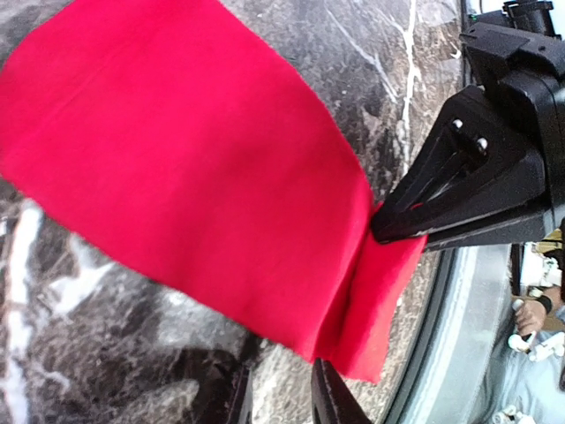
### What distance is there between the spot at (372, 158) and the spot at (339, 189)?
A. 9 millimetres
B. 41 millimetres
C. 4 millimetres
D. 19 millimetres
B

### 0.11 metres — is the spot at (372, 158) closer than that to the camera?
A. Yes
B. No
B

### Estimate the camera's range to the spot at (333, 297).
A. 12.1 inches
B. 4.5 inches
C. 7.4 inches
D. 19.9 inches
B

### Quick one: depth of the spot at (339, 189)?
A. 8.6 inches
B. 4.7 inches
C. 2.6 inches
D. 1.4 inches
B

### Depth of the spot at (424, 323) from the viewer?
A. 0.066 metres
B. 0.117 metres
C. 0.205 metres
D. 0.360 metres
C

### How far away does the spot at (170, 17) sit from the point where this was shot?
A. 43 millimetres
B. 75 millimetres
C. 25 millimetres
B

